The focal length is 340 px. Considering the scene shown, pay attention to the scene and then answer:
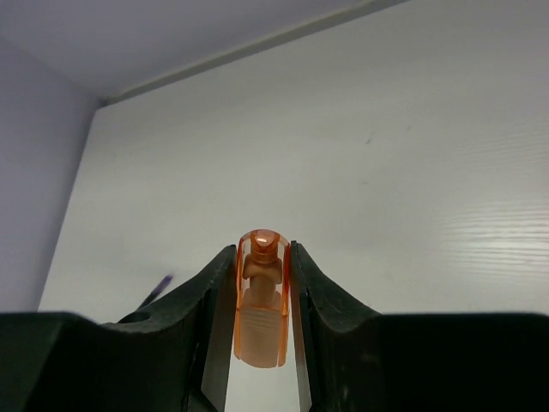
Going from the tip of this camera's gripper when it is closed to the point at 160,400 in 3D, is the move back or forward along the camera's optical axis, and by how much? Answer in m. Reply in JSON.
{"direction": "back", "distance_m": 0.091}

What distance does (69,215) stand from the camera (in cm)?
69.2

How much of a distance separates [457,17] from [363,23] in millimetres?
118

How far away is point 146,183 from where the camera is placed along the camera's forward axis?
1.941ft

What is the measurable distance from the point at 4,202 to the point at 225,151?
18.03 inches

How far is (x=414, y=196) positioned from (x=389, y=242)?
0.053 metres

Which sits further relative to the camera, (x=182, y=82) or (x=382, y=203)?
(x=182, y=82)

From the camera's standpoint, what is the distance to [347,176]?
39.3 cm

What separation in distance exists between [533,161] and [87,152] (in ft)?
2.583

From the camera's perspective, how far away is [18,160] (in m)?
0.654

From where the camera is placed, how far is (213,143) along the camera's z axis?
0.533 meters

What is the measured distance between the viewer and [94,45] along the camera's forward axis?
624 mm

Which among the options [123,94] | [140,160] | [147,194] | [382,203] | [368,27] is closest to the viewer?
[382,203]

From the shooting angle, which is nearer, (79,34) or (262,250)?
(262,250)

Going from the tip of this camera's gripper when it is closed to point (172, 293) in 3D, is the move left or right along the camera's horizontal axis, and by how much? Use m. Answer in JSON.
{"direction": "left", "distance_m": 0.023}

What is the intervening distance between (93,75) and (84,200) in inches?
10.49

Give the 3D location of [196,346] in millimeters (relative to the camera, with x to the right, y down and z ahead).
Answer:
(-17, 29, 71)

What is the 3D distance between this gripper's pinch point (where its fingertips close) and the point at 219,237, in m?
0.327

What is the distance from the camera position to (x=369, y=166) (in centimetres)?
38.3

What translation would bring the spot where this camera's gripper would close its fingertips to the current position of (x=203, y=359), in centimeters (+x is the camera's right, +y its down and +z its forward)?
(-1.1, 1.5, -7.3)

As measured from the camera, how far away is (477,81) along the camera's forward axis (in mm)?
348

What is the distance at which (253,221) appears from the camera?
0.444m

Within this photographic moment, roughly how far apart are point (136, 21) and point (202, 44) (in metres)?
0.111

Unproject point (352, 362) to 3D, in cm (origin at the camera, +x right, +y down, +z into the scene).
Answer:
(0.9, 1.9, 4.1)

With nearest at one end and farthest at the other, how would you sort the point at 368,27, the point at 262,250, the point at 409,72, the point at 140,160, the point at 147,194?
1. the point at 262,250
2. the point at 409,72
3. the point at 368,27
4. the point at 147,194
5. the point at 140,160

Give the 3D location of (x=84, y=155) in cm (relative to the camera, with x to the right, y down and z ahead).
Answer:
(-42.2, -11.6, 74.1)

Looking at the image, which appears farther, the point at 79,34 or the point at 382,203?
the point at 79,34
